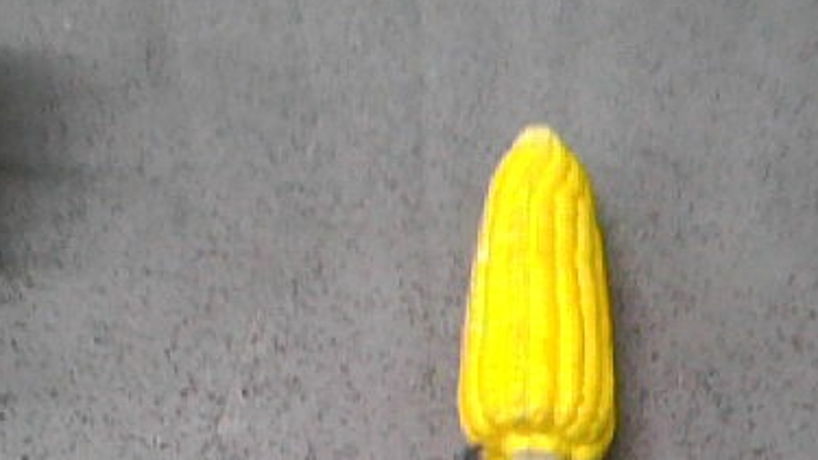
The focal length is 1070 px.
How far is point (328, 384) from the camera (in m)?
0.39
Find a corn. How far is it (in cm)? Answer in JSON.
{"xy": [537, 402], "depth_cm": 32.9}
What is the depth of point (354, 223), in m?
0.46
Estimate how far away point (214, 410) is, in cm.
38.5
